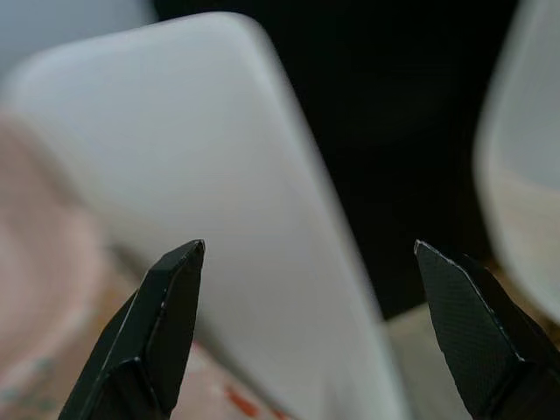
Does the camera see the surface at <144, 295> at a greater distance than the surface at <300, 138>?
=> Nope
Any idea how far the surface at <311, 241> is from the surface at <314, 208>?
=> About 1.2 in
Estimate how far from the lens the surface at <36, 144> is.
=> About 13.8 in
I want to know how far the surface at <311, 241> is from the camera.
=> About 12.2 in
